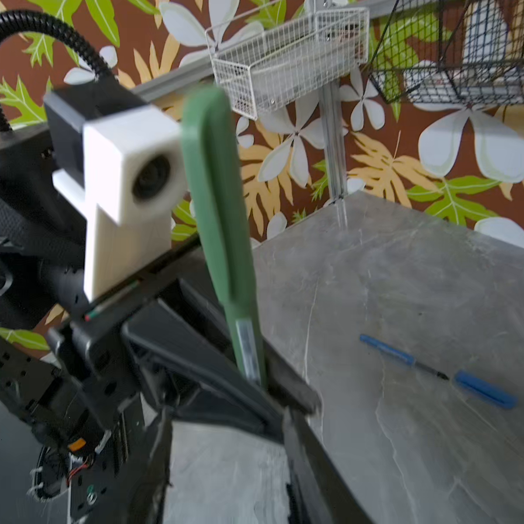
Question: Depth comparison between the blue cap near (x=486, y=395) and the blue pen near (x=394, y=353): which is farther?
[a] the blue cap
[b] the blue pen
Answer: [b]

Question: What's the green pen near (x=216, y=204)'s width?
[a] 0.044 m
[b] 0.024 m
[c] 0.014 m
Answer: [c]

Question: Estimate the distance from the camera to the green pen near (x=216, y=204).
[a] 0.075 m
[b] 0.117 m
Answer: [a]

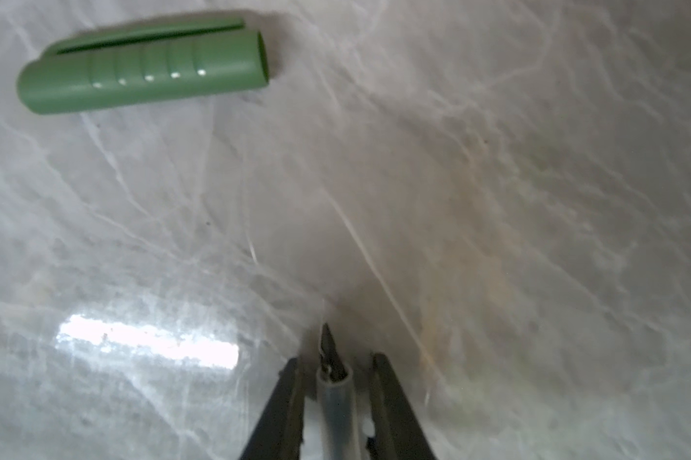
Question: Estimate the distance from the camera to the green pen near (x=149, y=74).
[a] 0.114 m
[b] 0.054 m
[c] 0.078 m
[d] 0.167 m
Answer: [c]

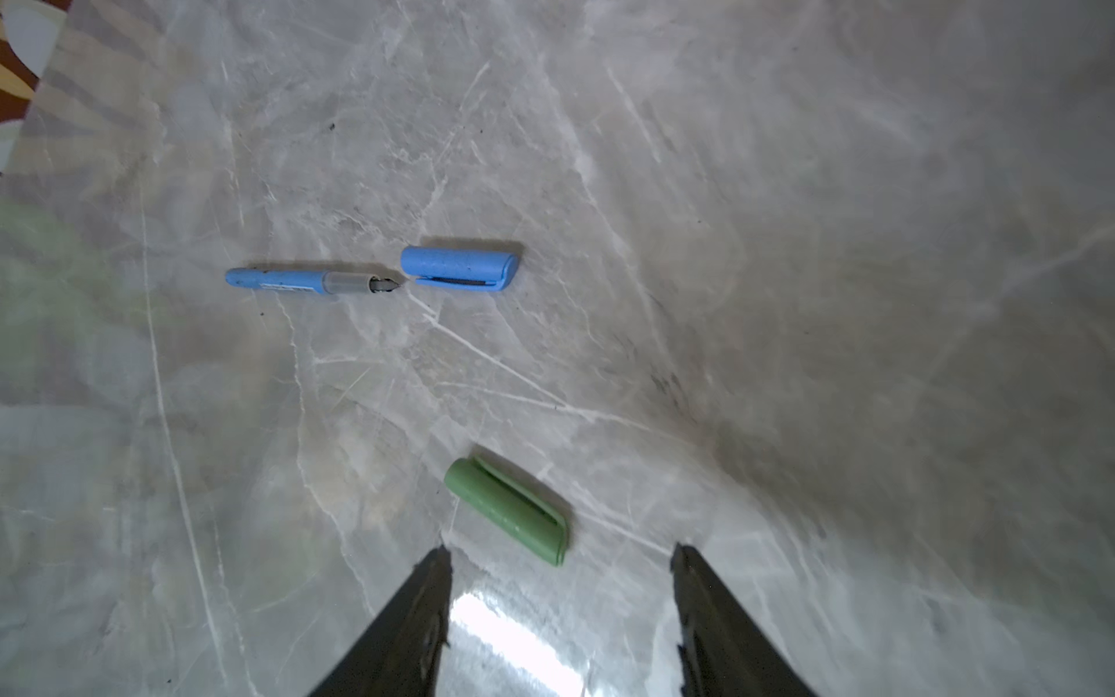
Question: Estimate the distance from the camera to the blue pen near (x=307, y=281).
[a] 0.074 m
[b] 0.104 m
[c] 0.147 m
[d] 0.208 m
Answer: [d]

